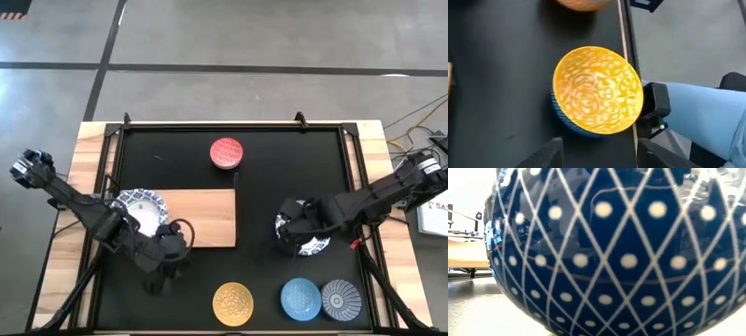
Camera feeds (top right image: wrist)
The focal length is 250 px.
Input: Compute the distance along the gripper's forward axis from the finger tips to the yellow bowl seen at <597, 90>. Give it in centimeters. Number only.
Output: 25.0
